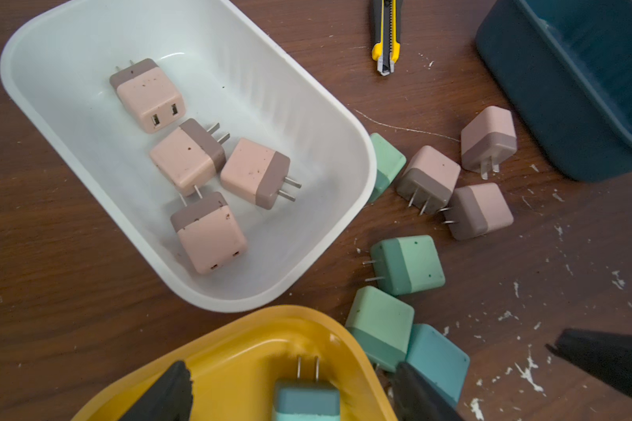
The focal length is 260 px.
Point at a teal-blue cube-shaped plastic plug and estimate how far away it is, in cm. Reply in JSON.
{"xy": [435, 357], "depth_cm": 18.8}
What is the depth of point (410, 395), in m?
0.078
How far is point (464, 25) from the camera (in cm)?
35.6
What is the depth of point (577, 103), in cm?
25.5
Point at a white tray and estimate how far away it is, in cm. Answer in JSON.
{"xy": [159, 15], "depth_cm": 23.5}
